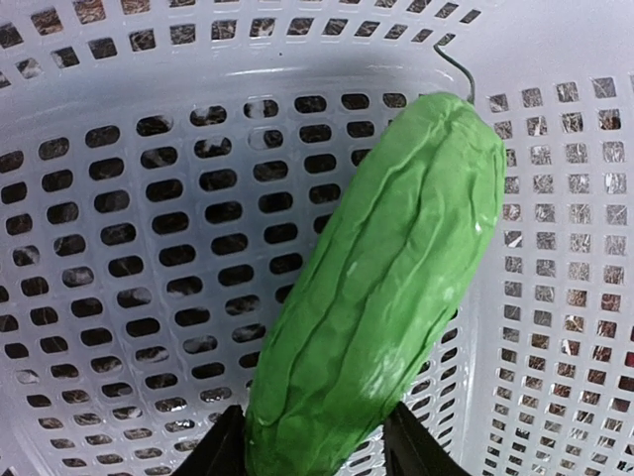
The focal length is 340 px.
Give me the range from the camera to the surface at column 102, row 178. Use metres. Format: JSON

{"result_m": 0.083}

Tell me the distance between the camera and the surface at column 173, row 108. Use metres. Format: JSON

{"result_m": 0.087}

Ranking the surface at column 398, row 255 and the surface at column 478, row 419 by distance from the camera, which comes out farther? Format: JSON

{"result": "surface at column 478, row 419"}

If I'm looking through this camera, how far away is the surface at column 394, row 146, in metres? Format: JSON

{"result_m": 0.074}

